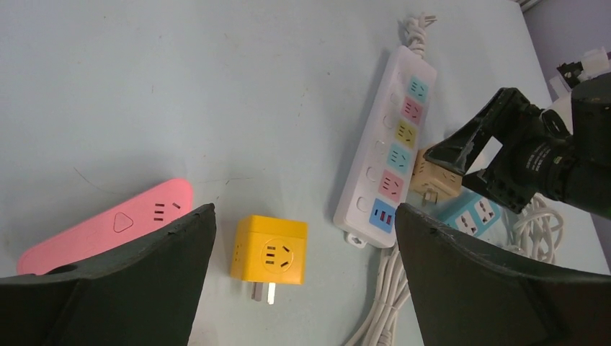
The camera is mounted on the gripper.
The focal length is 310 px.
From the camera's view, which side of the pink triangular power strip at (108, 227) should you push, right or left, to slide it toward the yellow cube adapter at (270, 252)? -> Left
Which side of the yellow cube adapter at (270, 252) is the midpoint between the pink triangular power strip at (108, 227) and the yellow cube adapter at (270, 252), right or left? -> Left
